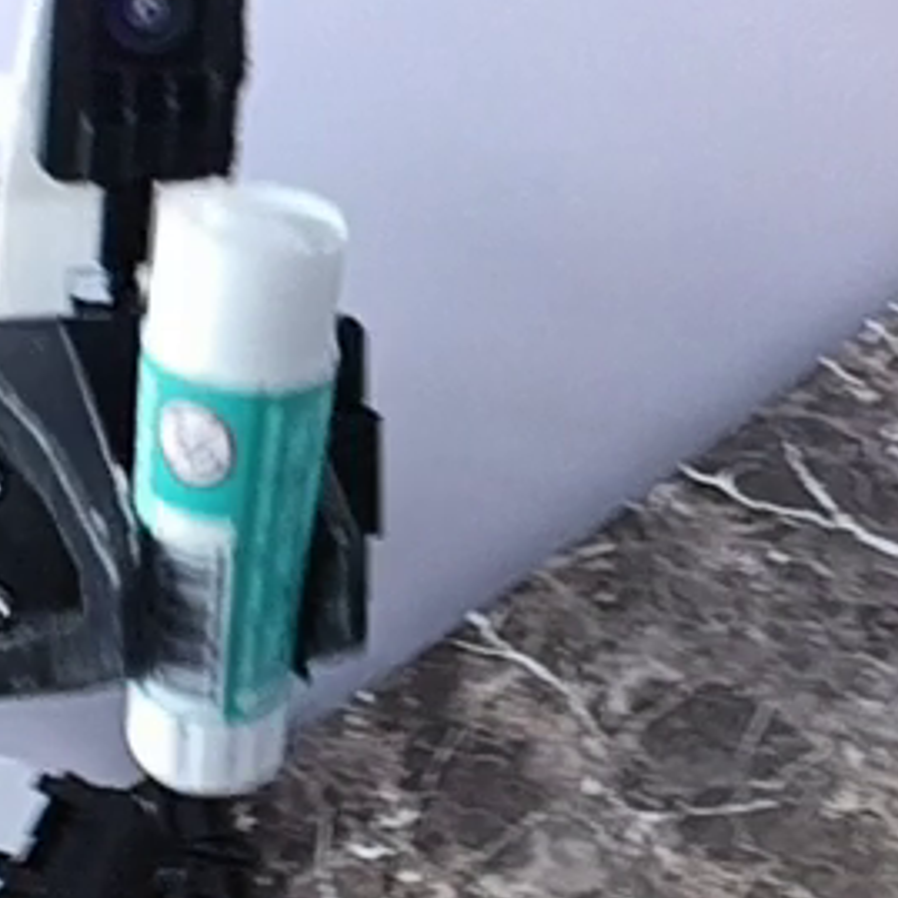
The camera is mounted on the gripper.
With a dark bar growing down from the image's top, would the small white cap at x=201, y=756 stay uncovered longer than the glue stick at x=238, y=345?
yes
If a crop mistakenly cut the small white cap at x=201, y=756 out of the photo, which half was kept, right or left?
right
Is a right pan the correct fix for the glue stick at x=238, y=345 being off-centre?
no
